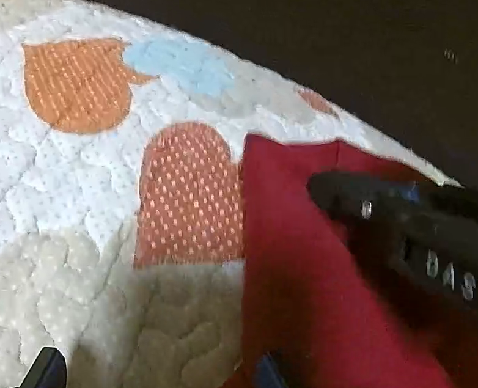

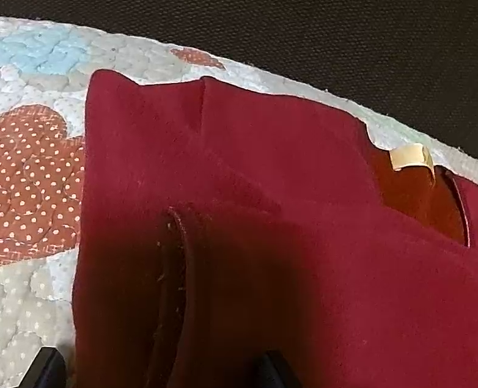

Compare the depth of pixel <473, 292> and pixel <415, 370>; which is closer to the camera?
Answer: pixel <415, 370>
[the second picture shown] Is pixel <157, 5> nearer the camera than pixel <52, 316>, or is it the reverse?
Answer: pixel <52, 316>
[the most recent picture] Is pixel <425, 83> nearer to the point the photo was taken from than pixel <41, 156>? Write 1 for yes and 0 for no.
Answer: 0
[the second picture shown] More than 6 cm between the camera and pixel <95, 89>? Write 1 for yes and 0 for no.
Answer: 1
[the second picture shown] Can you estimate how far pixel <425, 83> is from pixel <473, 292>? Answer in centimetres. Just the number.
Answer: 22.8
